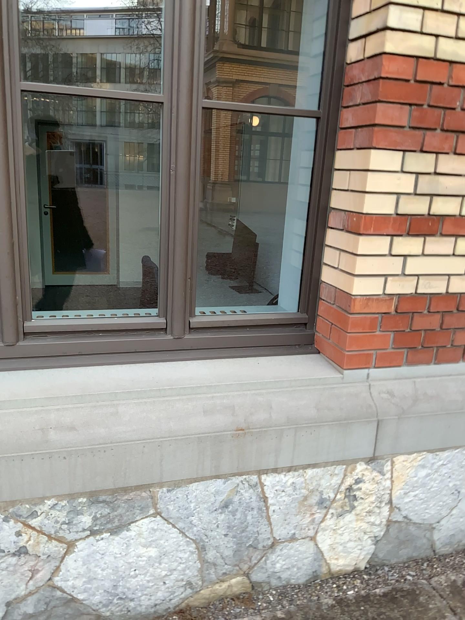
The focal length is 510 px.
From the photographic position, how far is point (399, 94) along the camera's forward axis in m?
1.66

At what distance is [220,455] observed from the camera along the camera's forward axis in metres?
1.70

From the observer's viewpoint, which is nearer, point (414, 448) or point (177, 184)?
point (177, 184)

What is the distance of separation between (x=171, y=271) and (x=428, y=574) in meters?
1.56

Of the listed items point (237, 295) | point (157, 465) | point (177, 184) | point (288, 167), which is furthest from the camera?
point (237, 295)

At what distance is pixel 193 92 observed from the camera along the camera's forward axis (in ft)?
5.58

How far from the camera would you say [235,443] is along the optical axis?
67.2 inches

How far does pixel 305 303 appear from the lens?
2.07 metres

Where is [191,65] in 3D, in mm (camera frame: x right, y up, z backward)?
(-131, 773, -1665)

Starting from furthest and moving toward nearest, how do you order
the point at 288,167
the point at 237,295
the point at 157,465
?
the point at 237,295, the point at 288,167, the point at 157,465

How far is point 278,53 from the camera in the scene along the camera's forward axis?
3.70 m

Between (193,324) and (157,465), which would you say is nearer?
(157,465)

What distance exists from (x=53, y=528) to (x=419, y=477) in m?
1.34

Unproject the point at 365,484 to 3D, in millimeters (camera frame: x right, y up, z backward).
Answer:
(505, -682, -1927)

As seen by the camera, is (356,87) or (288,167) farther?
(288,167)

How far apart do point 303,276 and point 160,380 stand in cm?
73

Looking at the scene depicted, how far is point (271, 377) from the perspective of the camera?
1.83m

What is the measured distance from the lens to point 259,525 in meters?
1.84

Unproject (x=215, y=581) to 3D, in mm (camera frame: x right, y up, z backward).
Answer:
(-58, -1013, -1865)

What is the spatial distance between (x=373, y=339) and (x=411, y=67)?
0.92m

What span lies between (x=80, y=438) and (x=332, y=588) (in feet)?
3.79

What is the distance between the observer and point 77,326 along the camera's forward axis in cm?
180

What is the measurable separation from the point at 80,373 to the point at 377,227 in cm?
112
